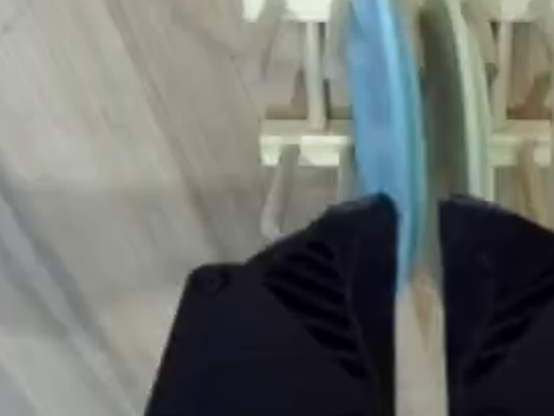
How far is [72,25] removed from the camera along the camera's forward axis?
1.064ft

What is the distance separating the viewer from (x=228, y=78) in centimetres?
32.6

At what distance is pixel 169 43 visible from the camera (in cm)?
32.2

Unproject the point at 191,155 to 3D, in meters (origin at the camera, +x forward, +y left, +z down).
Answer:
(0.353, 0.038, -0.025)

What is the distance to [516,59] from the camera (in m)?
0.30

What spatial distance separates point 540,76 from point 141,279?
0.746 ft

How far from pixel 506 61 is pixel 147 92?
156mm

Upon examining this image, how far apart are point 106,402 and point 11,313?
3.14 inches

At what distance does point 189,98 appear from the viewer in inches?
13.21

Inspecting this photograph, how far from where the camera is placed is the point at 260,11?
28.6cm

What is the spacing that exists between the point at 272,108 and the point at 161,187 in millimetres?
72

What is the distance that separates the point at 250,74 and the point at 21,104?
105 millimetres

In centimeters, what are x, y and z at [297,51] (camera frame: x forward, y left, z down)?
(31.3, -0.9, -6.6)

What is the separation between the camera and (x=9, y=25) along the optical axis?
329 mm

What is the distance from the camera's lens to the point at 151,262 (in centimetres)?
39.7

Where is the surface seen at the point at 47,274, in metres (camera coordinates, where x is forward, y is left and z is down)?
(0.412, 0.115, 0.034)

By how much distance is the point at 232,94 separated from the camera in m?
0.33

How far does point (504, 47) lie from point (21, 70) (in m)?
0.21
